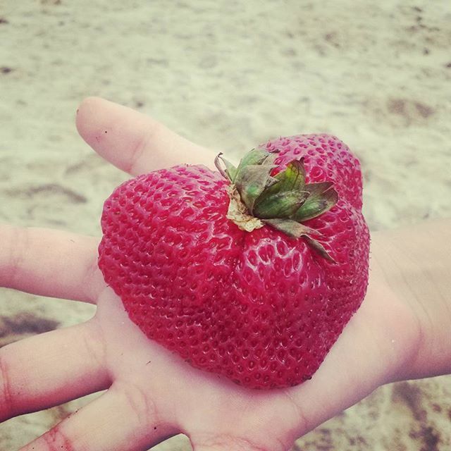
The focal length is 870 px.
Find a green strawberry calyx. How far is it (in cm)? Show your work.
Pixel: (275, 196)
Edge pixels: (215, 164), (332, 258)
Size in pixels = sqrt((332 - 215)^2 + (258 - 164)^2) = 150 px
True size ≈ 3.6 cm
Distance from the camera = focal length * true size / size in pixels = 870 * 3.6 / 150 = 20.9 cm
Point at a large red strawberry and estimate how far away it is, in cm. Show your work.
Pixel: (244, 257)
Edge pixels: (107, 282), (367, 236)
Size in pixels = sqrt((367 - 107)^2 + (282 - 236)^2) = 264 px
True size ≈ 6.5 cm
Distance from the camera = focal length * true size / size in pixels = 870 * 6.5 / 264 = 21.4 cm
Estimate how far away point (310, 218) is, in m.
0.21
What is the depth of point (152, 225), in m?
0.22
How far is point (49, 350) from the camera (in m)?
0.24
